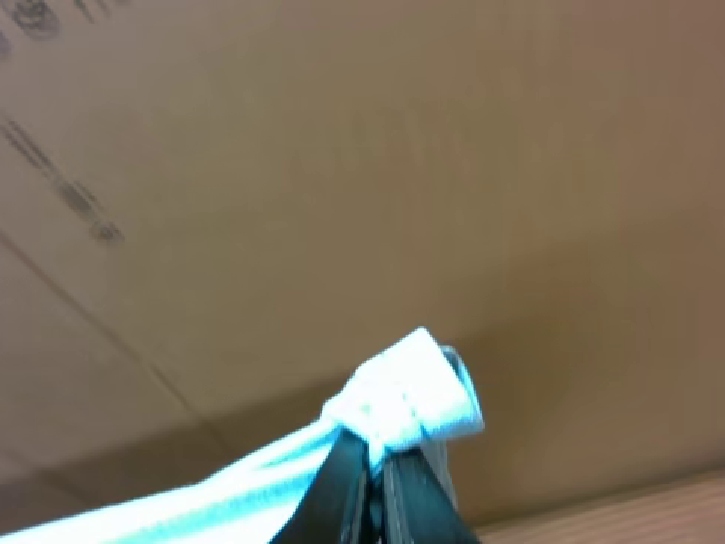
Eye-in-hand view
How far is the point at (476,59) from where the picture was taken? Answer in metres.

The depth is 0.230 metres.

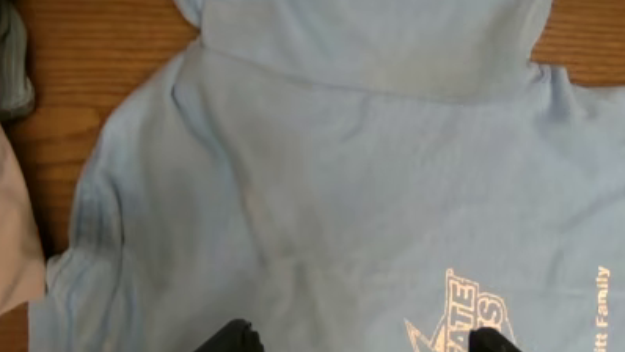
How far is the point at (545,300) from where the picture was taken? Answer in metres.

The depth is 0.262 metres.

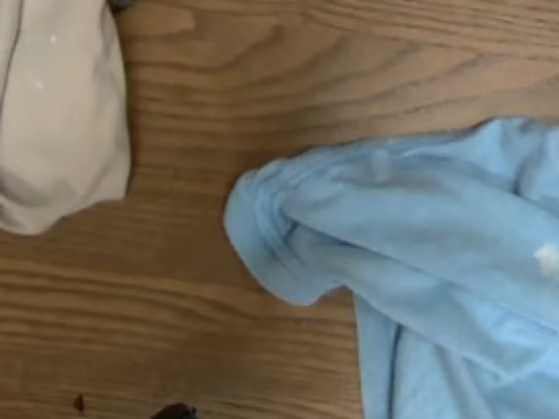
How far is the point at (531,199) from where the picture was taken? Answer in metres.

The depth is 0.302 metres.

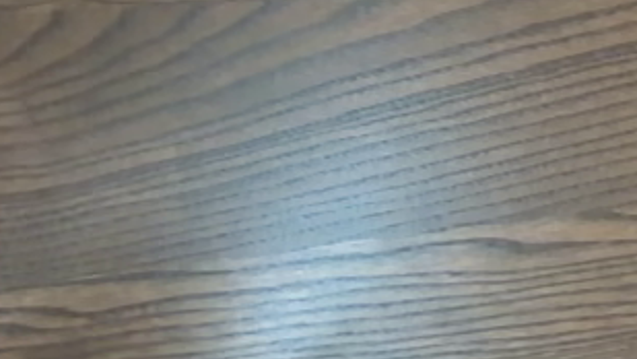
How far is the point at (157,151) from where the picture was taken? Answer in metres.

The depth is 0.297 metres.

